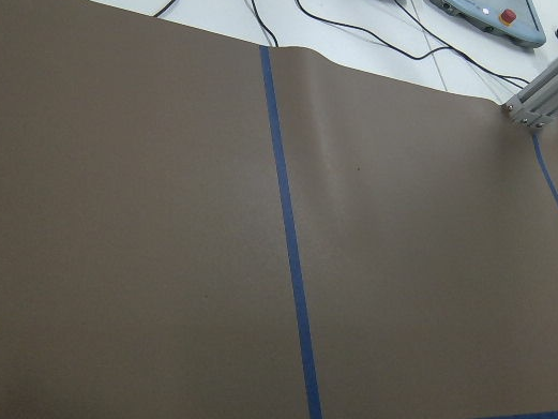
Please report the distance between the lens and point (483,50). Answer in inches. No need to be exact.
39
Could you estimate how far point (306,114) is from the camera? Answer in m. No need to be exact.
0.52
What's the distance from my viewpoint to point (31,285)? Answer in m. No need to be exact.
0.33
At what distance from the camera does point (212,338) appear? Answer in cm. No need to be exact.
36
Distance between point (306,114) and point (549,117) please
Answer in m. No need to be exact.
0.38
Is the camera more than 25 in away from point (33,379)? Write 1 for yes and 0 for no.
0
